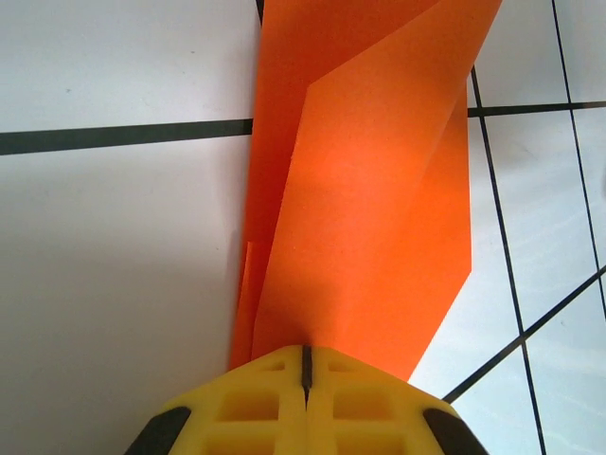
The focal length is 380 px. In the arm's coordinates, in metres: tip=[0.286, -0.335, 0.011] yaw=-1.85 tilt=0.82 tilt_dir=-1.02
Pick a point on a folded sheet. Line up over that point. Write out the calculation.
Folded sheet: at (369, 190)
Going straight down, the gripper lands at: (297, 362)
Error right in the picture ≈ 0.006 m
Error up in the picture ≈ 0.042 m
Picture right, in the arm's axes = (cos(yaw), sin(yaw)) = (cos(-1.85), sin(-1.85)) = (-0.276, -0.961)
Picture up, in the arm's axes = (-sin(yaw), cos(yaw)) = (0.961, -0.276)
Move = error right × picture right + error up × picture up = 0.006 × (-0.276, -0.961) + 0.042 × (0.961, -0.276) = (0.039, -0.017) m
Goal = tip + move = (0.286, -0.335) + (0.039, -0.017) = (0.325, -0.352) m
Distance to move = √(0.039² + (-0.017)²) = 0.043 m
Already lined up (within 0.02 m)? 0.043 ≥ 0.02, so no
